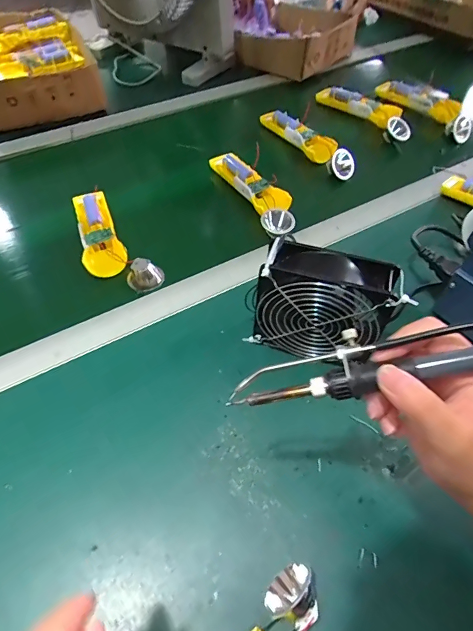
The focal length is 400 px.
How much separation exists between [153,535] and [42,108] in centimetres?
70.2

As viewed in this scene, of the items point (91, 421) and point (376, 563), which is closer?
point (376, 563)

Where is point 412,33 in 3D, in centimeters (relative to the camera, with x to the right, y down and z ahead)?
(39.7, -63.5, 90.6)

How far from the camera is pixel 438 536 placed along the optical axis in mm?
330

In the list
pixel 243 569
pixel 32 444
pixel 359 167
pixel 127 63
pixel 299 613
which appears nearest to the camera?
pixel 299 613

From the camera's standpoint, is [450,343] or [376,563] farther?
[376,563]

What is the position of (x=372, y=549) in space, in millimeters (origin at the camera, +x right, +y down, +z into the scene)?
(109, 188, 325)

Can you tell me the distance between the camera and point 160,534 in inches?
13.09

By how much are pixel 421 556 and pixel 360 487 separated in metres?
0.065

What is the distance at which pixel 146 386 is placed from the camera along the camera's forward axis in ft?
1.339

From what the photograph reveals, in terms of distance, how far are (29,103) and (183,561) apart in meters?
0.730

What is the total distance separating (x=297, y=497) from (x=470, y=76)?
117.7cm

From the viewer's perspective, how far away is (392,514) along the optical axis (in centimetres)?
34.2

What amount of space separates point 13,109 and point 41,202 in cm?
37.2

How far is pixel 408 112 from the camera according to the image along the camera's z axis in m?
0.736

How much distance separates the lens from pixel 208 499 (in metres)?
0.348

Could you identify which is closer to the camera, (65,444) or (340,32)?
(65,444)

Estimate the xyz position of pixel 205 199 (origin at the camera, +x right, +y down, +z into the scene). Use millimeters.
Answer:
(-86, -318, 1104)

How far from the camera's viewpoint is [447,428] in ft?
0.729

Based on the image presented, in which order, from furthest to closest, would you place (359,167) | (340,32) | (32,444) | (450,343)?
(340,32) > (359,167) > (32,444) > (450,343)

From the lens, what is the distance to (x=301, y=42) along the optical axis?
2.514 ft

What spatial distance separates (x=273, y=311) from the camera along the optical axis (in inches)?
15.38

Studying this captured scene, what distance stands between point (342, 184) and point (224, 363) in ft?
1.332
